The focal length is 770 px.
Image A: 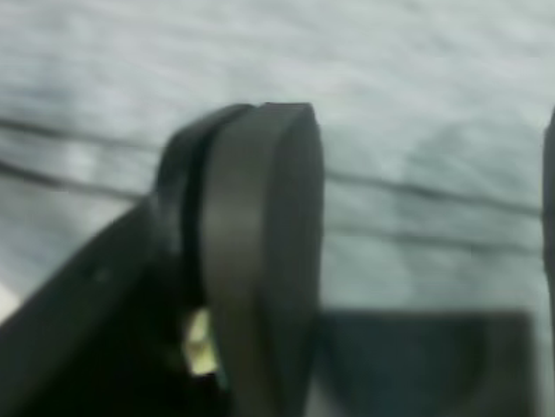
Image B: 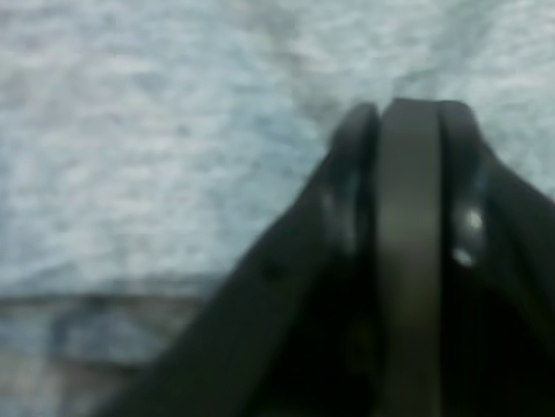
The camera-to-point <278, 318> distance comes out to 3.1 inches.
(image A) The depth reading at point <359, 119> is 5.0 inches.
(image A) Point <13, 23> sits 5.7 inches from the camera.
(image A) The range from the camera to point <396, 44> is 5.2 inches.
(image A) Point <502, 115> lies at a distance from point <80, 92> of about 2.8 inches.
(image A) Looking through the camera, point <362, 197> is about 4.9 inches away.
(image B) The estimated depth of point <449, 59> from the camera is 4.9 inches.
